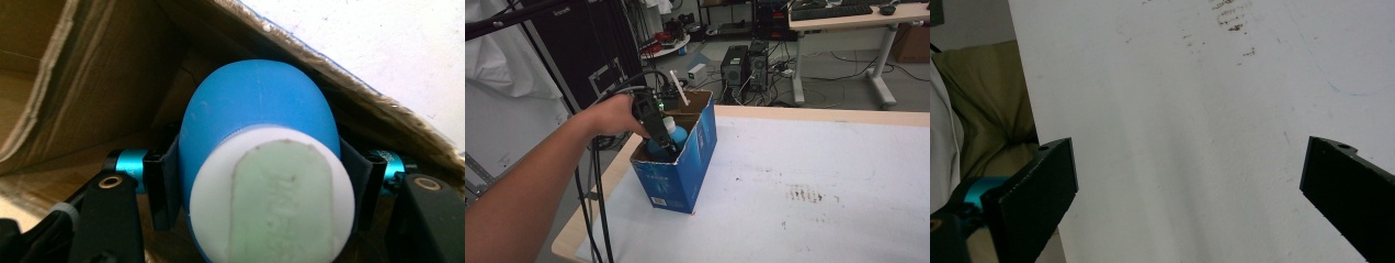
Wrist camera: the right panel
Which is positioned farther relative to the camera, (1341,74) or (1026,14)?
(1026,14)

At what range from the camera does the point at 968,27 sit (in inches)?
43.42

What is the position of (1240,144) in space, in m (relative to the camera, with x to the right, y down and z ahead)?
(0.077, 0.013, 0.233)

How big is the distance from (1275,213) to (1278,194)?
0.060 ft

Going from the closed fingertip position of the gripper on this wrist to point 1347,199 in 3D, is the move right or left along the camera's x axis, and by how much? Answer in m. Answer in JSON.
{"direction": "right", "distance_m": 0.050}

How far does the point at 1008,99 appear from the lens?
404mm

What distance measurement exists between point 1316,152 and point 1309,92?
0.183 meters

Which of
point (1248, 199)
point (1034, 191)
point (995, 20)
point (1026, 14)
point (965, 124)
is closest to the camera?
point (1034, 191)

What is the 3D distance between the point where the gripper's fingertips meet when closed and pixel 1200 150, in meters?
0.126

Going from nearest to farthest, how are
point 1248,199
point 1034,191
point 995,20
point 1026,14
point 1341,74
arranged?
1. point 1034,191
2. point 1248,199
3. point 1341,74
4. point 1026,14
5. point 995,20

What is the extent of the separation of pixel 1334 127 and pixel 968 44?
1.412 meters

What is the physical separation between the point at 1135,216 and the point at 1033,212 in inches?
6.49

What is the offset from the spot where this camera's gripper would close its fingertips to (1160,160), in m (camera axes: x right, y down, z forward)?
(-0.010, 0.022, 0.122)

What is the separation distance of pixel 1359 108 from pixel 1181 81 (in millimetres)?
178

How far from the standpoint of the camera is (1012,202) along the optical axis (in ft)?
0.200

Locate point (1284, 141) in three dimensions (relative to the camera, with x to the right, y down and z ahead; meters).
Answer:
(0.119, 0.011, 0.231)

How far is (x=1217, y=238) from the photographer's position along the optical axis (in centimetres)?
21.6

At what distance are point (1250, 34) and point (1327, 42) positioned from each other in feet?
0.263

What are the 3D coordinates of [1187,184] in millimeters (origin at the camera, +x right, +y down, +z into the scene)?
(24, 51, 228)

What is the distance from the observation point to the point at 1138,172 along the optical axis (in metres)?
0.233

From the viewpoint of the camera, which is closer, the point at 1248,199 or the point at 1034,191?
the point at 1034,191

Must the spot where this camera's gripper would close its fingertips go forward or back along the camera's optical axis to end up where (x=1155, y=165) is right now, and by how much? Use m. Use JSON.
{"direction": "forward", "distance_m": 0.121}

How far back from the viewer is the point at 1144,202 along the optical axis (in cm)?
22.6

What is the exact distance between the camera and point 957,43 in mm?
1089

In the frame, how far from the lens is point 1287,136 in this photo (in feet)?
0.761

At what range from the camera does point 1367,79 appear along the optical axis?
240 millimetres
